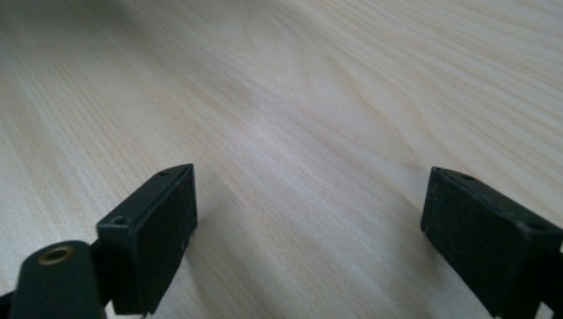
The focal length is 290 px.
In terms of distance to the camera, which is greater: the surface at (150, 164) or the surface at (363, 282)? Tell me briefly.
The surface at (150, 164) is the farther one.
In terms of distance to the camera, which is greater: the surface at (300, 52) or the surface at (213, 200)? Tell me briefly.
The surface at (300, 52) is the farther one.
In terms of distance to the camera, which is greater: the surface at (389, 49) or the surface at (126, 229)? Tell me briefly.
The surface at (389, 49) is the farther one.
Find the distance between the surface at (379, 274) and the camera. Report lengths in centimeters. Tell me briefly.
9.6 cm from the camera.
Checking: how far is the surface at (300, 52) from the surface at (363, 282) in centimeters? Tell me briefly.
That's roughly 10.8 cm.
Measure how far the surface at (213, 200) and the surface at (379, 274) are from each other. Report lengths in centimeters. Tell me briefly.
approx 6.4 cm
